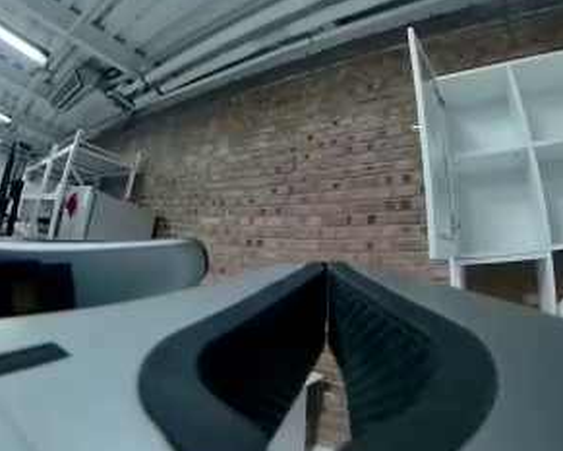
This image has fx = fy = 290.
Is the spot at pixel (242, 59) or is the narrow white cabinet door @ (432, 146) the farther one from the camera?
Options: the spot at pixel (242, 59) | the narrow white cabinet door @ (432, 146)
the spot at pixel (242, 59)
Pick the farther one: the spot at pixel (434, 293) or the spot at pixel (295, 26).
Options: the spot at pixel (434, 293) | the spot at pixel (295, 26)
the spot at pixel (295, 26)
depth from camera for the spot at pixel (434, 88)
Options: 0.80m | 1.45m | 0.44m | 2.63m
0.80m
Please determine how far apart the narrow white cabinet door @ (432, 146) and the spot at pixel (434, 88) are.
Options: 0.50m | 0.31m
0.31m
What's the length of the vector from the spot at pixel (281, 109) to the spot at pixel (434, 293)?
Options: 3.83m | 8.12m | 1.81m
1.81m
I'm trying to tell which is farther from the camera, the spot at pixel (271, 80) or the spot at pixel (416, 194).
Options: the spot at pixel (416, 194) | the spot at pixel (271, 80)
the spot at pixel (271, 80)
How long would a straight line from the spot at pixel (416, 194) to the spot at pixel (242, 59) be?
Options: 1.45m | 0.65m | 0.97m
1.45m
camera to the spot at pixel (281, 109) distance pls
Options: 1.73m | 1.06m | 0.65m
1.73m
